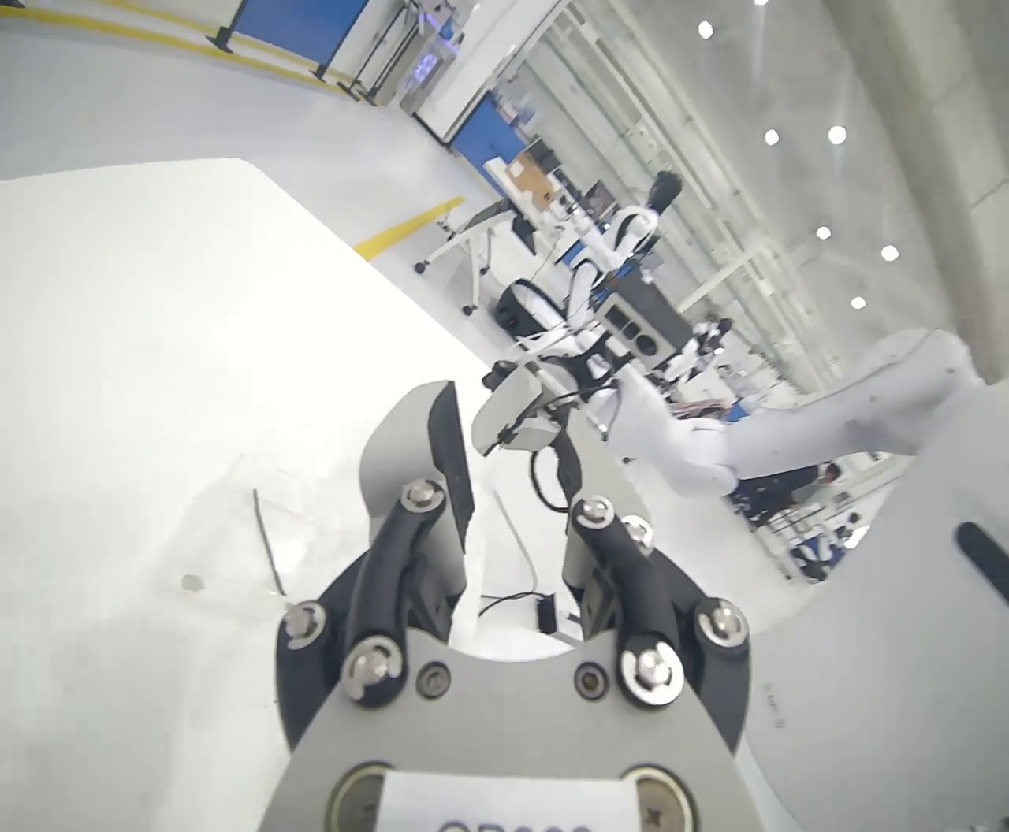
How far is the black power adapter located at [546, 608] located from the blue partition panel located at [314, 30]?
~4668 mm.
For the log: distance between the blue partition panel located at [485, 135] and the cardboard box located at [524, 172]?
~3586 mm.
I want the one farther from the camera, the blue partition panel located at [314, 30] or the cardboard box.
The blue partition panel.
